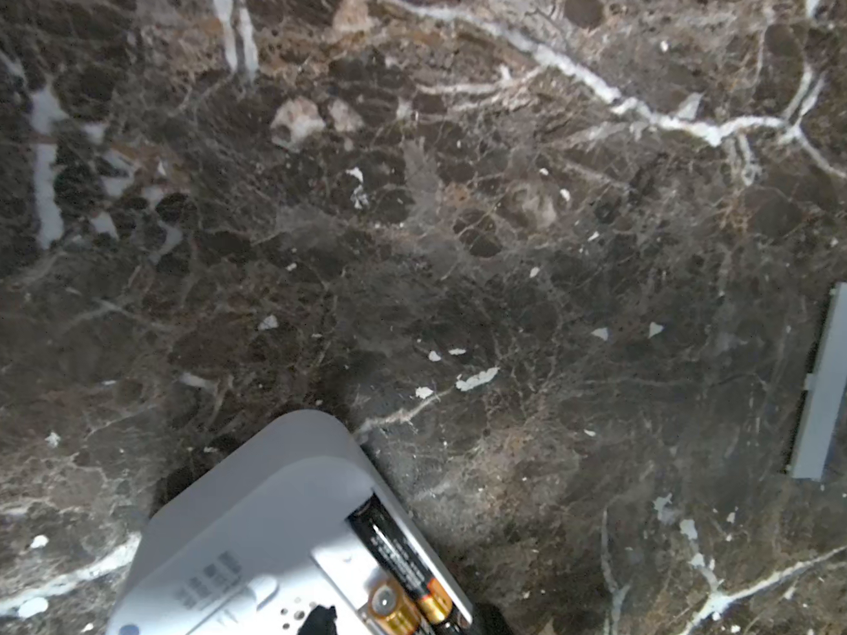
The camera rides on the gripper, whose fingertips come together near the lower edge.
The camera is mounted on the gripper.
The lateral shift required before the jaws line up with the battery at (375, 526) is 0.5 centimeters to the left.
Along the gripper's pointing direction, the battery at (375, 526) lies ahead of the fingertips by 2.4 centimeters.
In the gripper frame, the vertical correction needed to align with the battery at (375, 526) is 0.3 centimeters up.
